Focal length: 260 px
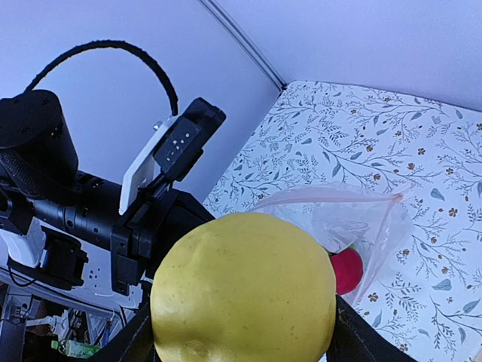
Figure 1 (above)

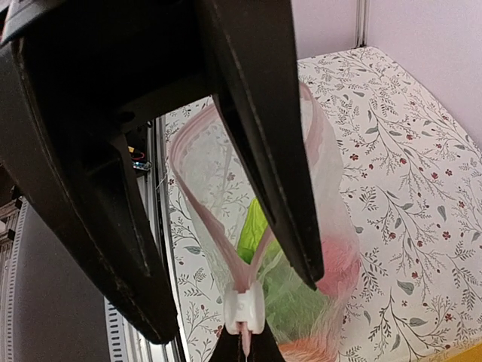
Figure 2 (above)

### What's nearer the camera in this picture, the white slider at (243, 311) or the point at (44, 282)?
The white slider at (243, 311)

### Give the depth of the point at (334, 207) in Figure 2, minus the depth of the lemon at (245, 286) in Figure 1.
352 mm

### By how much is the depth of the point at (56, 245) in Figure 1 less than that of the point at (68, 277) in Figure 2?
84 mm

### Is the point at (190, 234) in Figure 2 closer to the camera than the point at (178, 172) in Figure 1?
Nope

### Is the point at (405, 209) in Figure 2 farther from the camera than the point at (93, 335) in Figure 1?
Nope

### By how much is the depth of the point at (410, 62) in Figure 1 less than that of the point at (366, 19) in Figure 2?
237 mm

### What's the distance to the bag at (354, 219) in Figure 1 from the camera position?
About 451 mm

